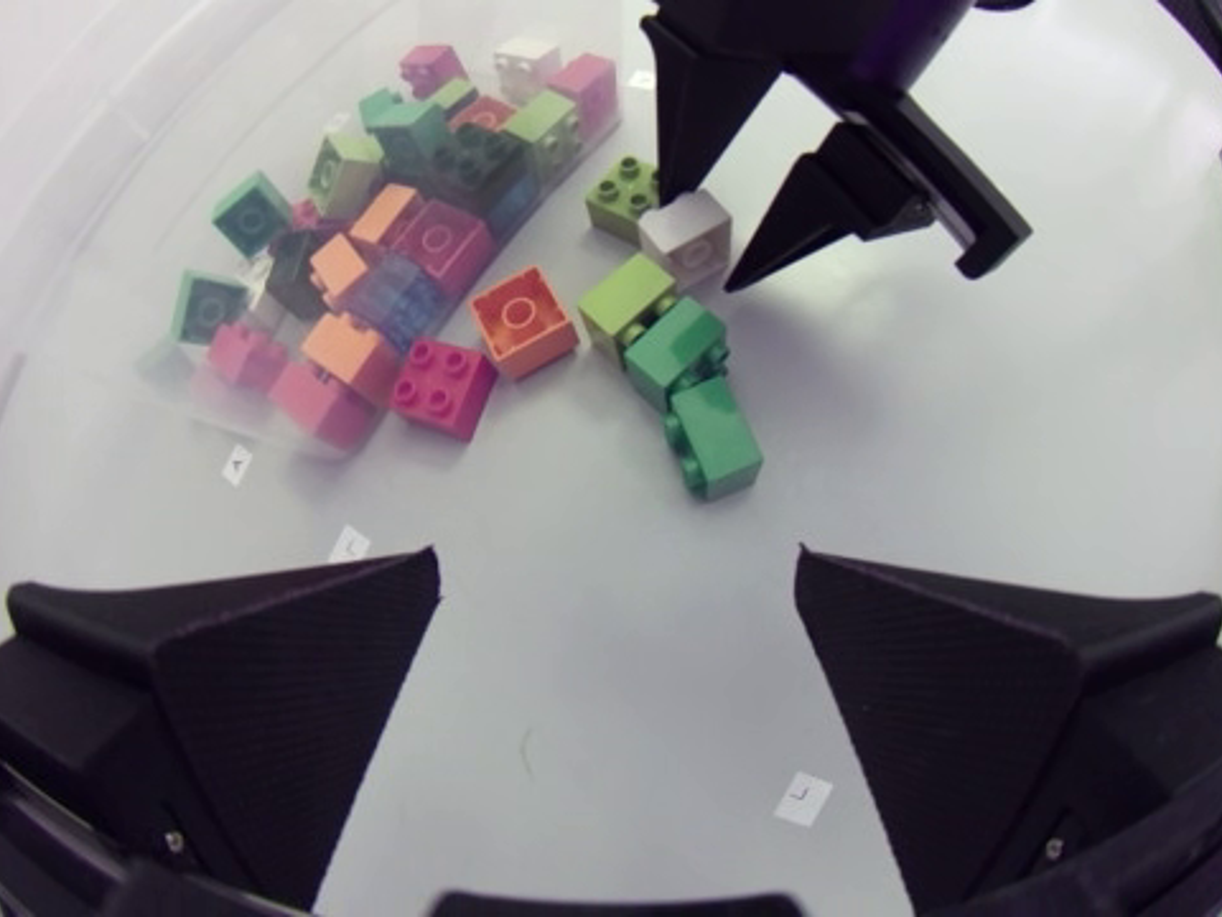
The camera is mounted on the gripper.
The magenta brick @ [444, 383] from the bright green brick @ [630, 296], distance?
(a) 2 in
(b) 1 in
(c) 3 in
c
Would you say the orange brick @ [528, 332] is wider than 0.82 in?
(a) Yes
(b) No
a
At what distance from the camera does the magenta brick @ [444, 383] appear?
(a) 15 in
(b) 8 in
b
